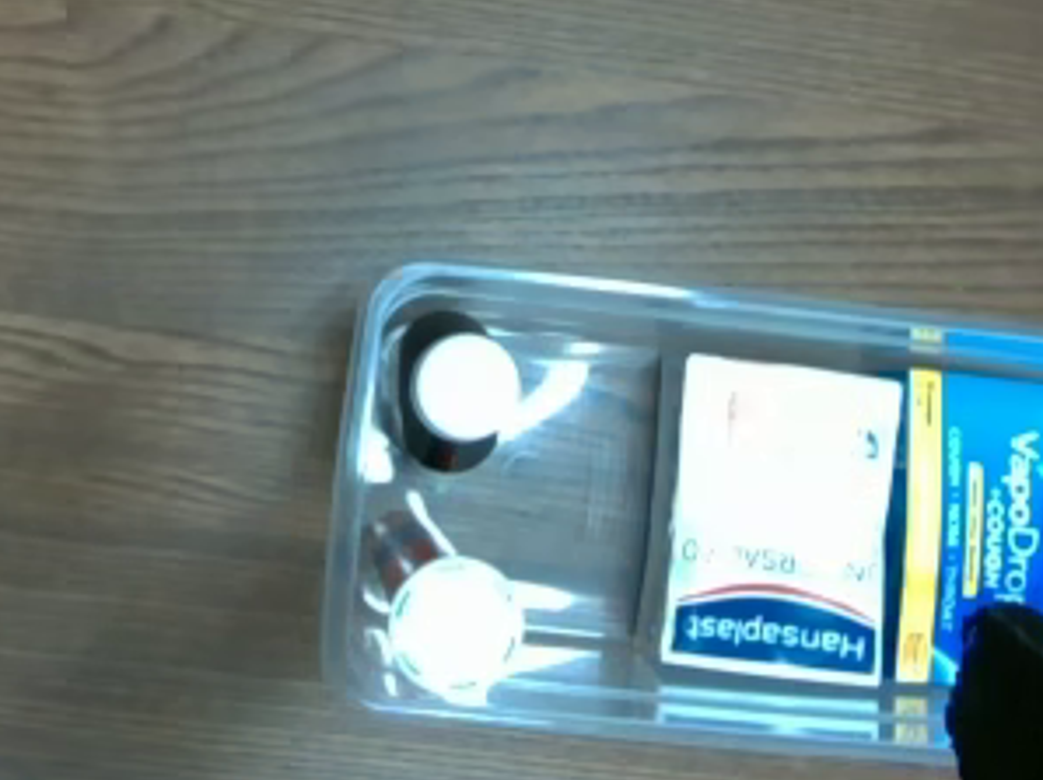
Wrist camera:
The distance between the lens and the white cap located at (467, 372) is 32 cm.
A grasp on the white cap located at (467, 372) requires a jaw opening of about 3 cm.
